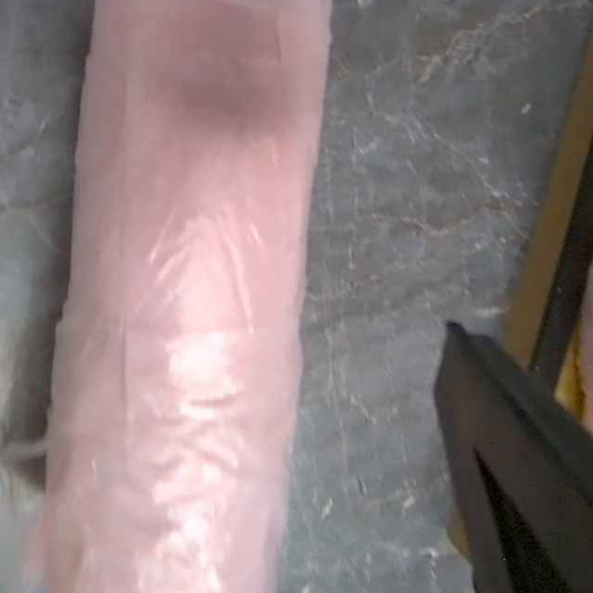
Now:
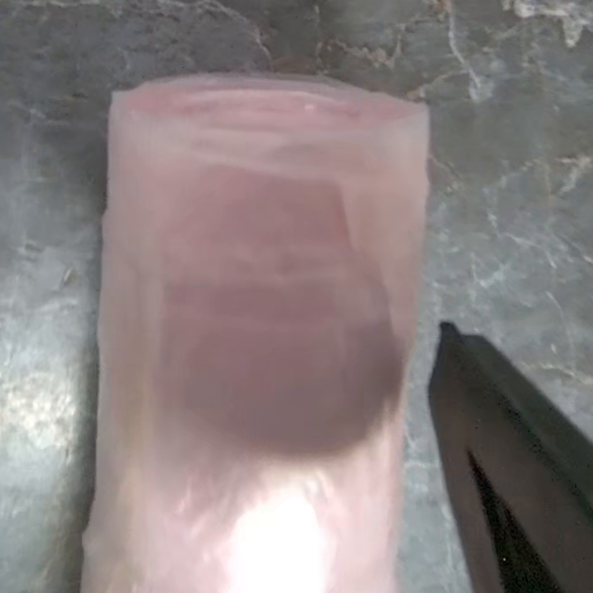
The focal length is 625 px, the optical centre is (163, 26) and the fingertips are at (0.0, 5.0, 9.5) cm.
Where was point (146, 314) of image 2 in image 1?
[127, 111]
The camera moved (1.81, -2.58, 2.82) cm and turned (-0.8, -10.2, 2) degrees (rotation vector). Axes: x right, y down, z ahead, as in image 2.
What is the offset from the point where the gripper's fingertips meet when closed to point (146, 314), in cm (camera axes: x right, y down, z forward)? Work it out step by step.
Match in image 1: (127, 111)
Lens distortion: small
Corrected for the turn = (127, 111) rotated by (0.8, 10.2, -2) degrees = (241, 102)
Disparity in y = 102 - 314 = -212 px
Pixels from centre = 102 - 26 = 76 px
Depth = (focal length * move down - pixels from centre * move ahead) / disparity = (625 * (-2.58) - 76 * 2.82) / (-212) = (-1612.5 - 214.32) / (-212) = -1826.82 / (-212) = 8.6 cm
Right of the camera: about -0.2 cm
Down from the camera: about 3.7 cm
Offset = (right, down, depth) - fingertips = (-0.2, 3.7, 8.6) - (0.0, 5.0, 9.5) = (-0.2, -1.3, -0.9) cm
Between the fingers? maybe
